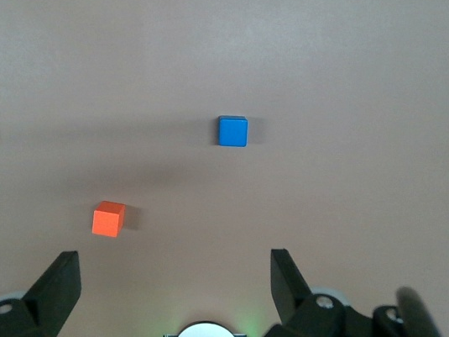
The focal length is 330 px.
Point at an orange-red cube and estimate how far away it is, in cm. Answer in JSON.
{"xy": [107, 223], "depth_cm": 62.7}
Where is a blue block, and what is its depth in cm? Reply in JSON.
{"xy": [232, 126], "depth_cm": 58.4}
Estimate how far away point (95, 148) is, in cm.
65.1
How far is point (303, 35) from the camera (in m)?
0.592
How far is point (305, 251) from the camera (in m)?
0.674
